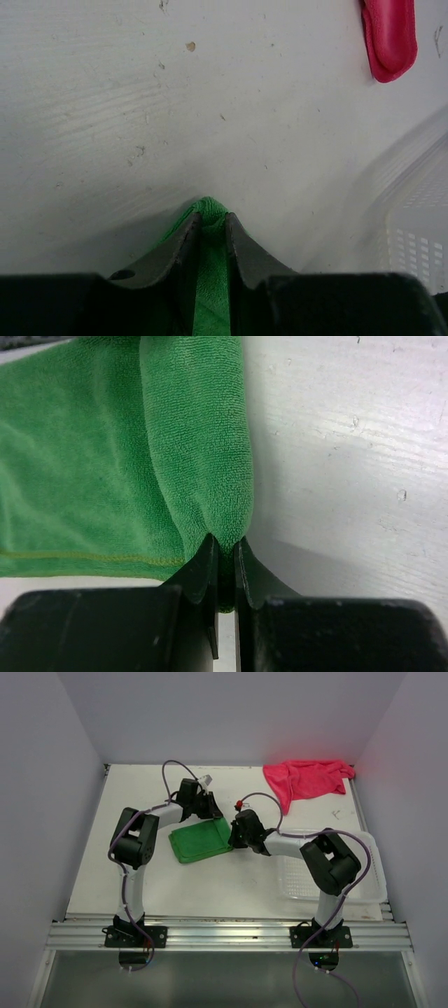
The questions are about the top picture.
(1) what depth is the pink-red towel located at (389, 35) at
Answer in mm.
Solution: 278 millimeters
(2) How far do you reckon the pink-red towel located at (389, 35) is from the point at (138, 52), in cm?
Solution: 26.3 centimeters
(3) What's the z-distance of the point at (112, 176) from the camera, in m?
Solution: 0.142 meters
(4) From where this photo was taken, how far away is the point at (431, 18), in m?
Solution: 0.397 meters
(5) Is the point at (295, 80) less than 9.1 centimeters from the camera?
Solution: no
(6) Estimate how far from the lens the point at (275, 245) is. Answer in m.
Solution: 0.223 meters
